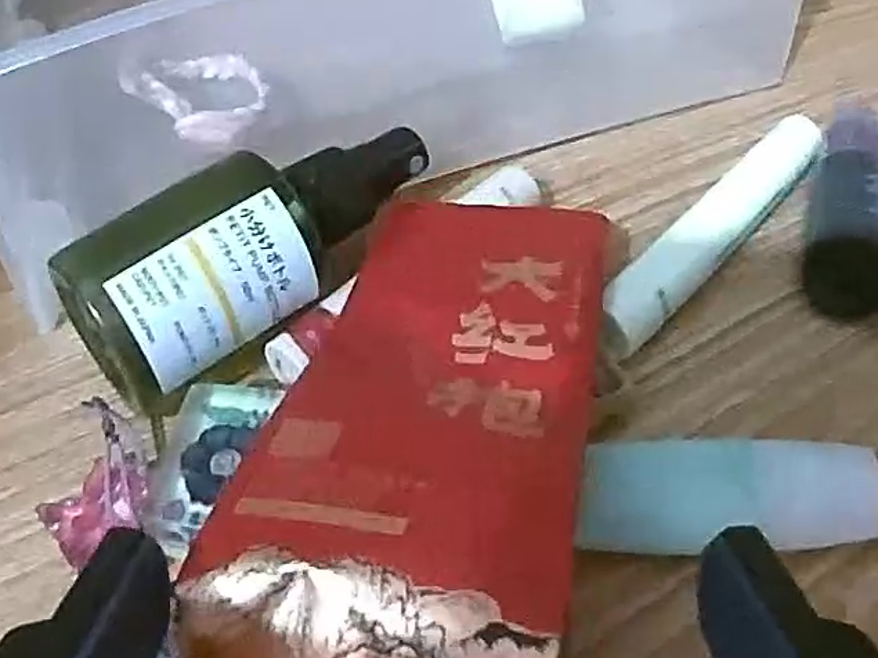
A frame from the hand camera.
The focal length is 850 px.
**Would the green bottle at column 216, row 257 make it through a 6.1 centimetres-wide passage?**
yes

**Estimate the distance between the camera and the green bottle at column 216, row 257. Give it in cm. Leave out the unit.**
17.3

